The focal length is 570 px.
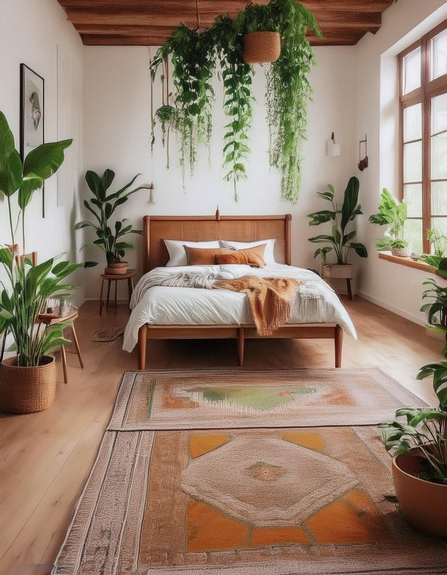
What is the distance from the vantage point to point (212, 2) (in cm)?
572

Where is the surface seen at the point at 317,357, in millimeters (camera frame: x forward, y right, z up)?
(4480, 740, -549)

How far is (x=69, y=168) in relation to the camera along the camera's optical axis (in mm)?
6285

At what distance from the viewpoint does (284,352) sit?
4652 millimetres

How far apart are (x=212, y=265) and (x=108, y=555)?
4099mm

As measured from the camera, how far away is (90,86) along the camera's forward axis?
6.95 m

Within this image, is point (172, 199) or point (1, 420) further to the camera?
point (172, 199)

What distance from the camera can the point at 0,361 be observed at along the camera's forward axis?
12.8 ft

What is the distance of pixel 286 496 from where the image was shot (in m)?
2.28

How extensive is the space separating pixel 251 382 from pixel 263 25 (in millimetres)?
2174

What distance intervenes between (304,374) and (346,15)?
4.24m

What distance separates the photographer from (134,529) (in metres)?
2.04

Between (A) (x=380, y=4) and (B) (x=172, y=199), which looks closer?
(A) (x=380, y=4)

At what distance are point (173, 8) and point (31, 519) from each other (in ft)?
17.1

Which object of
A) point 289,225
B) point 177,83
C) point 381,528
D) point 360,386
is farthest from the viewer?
point 289,225

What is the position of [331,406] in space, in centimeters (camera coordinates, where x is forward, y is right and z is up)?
(332, 63, -70)

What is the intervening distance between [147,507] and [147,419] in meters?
0.95

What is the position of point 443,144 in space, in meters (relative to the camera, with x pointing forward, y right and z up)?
(5.43, 2.10, 1.37)

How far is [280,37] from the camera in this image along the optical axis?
288 cm

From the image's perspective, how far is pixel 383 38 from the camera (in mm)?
6262

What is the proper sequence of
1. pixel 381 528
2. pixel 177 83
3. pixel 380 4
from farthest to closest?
pixel 380 4, pixel 177 83, pixel 381 528

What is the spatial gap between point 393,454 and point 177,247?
169 inches

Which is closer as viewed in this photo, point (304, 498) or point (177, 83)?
point (304, 498)
